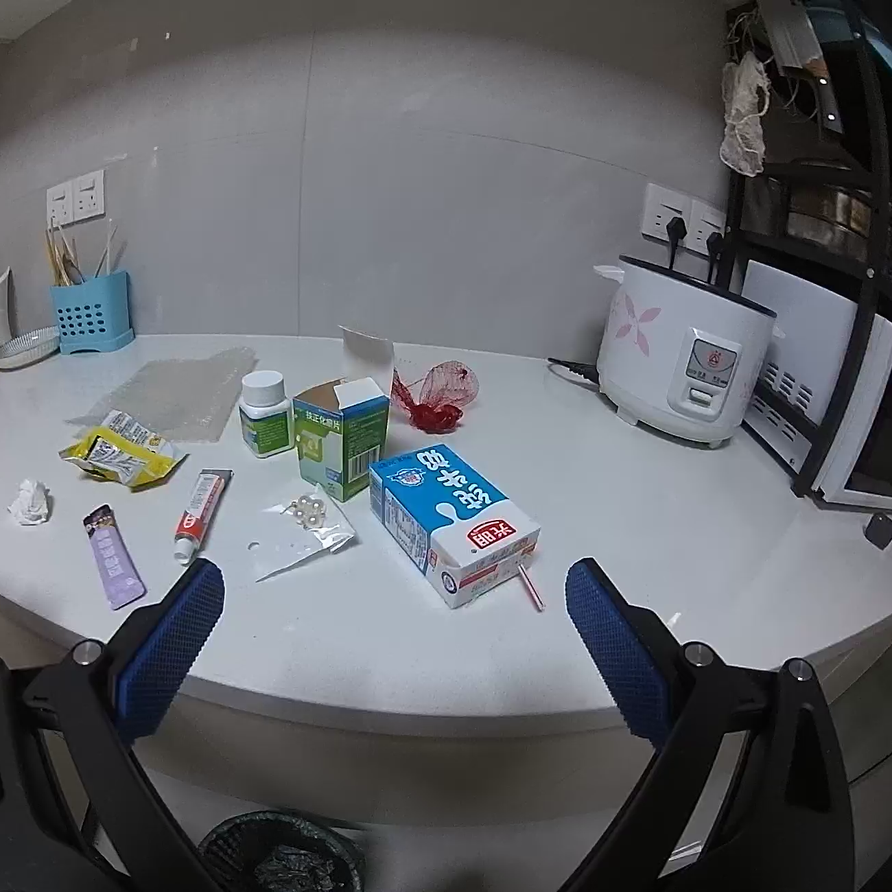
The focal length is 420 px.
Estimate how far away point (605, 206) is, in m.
0.497
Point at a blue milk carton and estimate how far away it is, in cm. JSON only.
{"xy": [451, 522], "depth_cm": 24.7}
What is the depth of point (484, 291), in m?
0.587
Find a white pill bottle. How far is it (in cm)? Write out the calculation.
Location: (266, 416)
Endpoints: (260, 370), (268, 456)
Size in the image = √((268 - 260)² + (456 - 370)²) = 86 px
Real size ≈ 7.5 cm
Distance = focal length × real size / size in the image = 420 × 7.5 / 86 = 36.6 cm
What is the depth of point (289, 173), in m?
0.506
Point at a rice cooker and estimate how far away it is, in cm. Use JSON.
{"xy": [685, 357], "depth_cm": 37.8}
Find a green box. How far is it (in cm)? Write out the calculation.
Location: (345, 440)
Endpoints: (340, 381), (344, 502)
Size in the image = √((344 - 340)² + (502 - 381)²) = 121 px
Real size ≈ 9.0 cm
Distance = focal length × real size / size in the image = 420 × 9.0 / 121 = 31.2 cm
